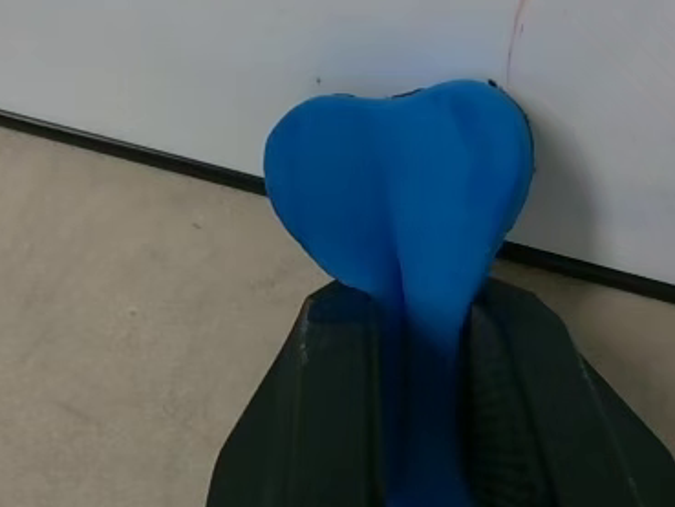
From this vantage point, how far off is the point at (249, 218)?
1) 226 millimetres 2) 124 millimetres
2
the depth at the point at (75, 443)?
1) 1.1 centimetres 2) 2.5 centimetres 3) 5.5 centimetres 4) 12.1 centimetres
4
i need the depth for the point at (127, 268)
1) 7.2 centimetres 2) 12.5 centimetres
2
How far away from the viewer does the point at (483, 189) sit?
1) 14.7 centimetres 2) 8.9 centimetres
2
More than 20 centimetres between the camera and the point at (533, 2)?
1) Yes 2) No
2
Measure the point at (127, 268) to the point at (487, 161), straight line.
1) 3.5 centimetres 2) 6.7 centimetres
2
